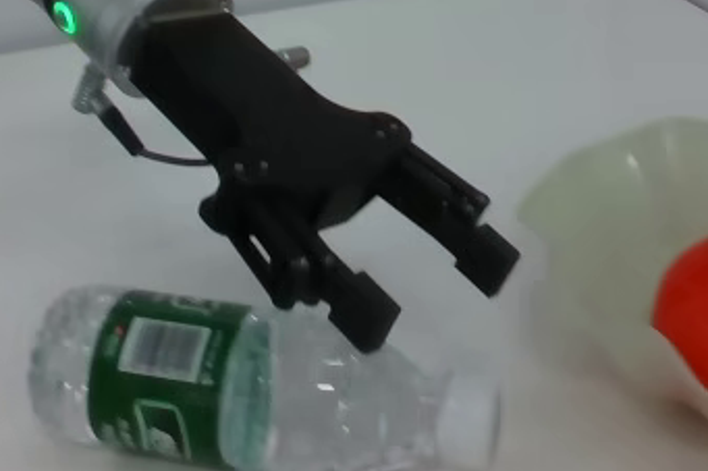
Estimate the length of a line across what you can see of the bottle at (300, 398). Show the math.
Actual size ≈ 18.0 cm
Endpoints: (32, 357), (497, 429)
Size in pixels = √((497 − 32)² + (429 − 357)²) = 471 px
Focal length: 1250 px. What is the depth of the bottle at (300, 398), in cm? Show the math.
Distance from the camera = focal length × actual size ÷ size in pixels = 1250 × 18.0 ÷ 471 = 47.8 cm
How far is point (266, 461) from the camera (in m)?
0.465
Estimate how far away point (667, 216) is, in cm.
59.3
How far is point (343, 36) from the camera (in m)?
0.890
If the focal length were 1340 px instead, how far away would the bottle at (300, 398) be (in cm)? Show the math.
Distance from the camera = focal length × actual size ÷ size in pixels = 1340 × 18.0 ÷ 471 = 51.2 cm
